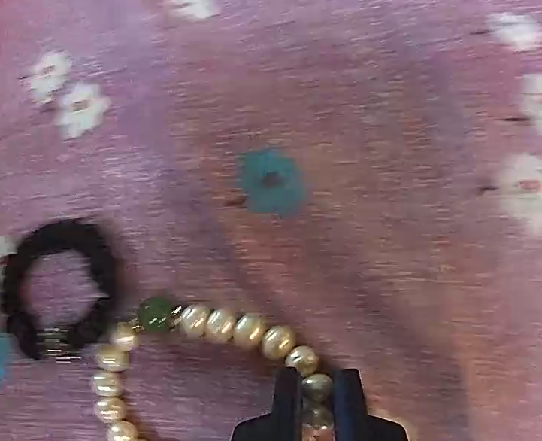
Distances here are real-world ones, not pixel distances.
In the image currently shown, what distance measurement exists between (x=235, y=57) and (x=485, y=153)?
9.8 centimetres

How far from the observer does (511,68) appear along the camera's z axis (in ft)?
0.481

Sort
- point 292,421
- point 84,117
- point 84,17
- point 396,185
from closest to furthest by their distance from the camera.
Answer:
point 292,421 < point 396,185 < point 84,117 < point 84,17

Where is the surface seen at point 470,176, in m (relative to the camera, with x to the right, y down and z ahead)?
(0.064, -0.015, 0.138)

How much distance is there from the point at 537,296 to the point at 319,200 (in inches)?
2.96

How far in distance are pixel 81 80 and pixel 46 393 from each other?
0.419 feet

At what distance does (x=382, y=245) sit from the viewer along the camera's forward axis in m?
0.137

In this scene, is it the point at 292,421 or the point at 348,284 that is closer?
the point at 292,421

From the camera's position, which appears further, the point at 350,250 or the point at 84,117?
the point at 84,117

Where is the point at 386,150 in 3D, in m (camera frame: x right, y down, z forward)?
(0.037, -0.023, 0.146)

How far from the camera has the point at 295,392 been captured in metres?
0.102

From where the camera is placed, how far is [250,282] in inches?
5.57

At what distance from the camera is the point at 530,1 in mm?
154

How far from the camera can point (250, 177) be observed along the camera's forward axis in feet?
0.499

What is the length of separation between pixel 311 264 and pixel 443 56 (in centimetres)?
9.0

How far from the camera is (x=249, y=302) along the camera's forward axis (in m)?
0.139

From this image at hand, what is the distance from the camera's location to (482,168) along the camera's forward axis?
0.138 metres
